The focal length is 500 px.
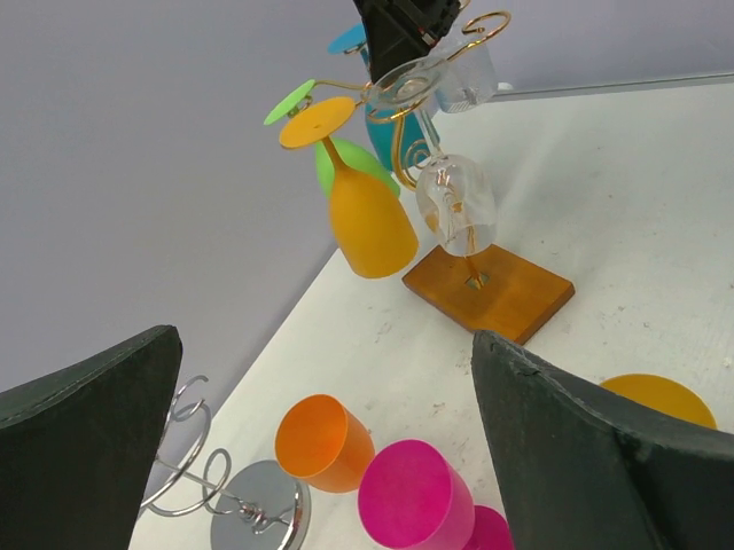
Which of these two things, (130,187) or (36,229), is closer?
(36,229)

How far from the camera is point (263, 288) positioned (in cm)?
82.8

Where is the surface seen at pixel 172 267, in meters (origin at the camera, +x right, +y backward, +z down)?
(-0.283, -0.707, -0.011)

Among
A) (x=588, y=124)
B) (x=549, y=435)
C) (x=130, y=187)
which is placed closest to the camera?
(x=549, y=435)

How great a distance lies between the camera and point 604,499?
75 millimetres

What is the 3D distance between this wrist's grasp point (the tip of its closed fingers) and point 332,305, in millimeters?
680

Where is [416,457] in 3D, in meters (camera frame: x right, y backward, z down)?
(0.042, -0.418, 0.154)

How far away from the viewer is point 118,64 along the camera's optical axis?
60.2 centimetres

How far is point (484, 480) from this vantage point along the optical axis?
20.88 inches

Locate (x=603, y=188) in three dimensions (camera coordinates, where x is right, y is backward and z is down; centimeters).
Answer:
(32.5, -69.9, -11.9)

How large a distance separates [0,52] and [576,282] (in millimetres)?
712

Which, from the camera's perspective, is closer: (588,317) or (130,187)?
(588,317)

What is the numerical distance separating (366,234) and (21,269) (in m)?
0.422

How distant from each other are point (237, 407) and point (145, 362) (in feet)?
2.316

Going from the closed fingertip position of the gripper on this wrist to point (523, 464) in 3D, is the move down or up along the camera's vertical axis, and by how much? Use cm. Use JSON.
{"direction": "down", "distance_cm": 2.2}

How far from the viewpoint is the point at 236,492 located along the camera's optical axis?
65.4 cm

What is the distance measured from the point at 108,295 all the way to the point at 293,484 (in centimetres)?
35.0

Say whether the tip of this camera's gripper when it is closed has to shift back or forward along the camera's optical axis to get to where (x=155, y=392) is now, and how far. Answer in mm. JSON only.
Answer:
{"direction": "back", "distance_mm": 22}

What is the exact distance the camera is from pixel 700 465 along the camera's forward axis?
0.055 metres

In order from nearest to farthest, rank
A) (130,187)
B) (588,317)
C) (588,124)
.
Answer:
1. (588,317)
2. (130,187)
3. (588,124)

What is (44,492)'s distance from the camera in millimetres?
79

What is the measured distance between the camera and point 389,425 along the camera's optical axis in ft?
2.063

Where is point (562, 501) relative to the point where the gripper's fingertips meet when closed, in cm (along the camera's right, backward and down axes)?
(4.7, 6.0, 2.1)

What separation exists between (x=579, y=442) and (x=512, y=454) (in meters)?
0.034

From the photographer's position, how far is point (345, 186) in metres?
0.478

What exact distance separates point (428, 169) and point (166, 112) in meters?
0.387

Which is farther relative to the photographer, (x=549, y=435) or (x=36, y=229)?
(x=36, y=229)
